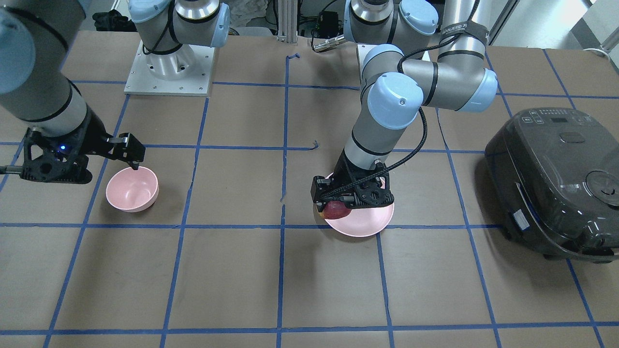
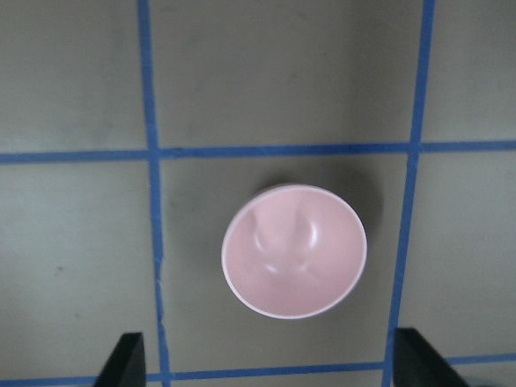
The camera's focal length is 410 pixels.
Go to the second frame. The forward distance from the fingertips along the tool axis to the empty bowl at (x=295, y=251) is 0.22m.
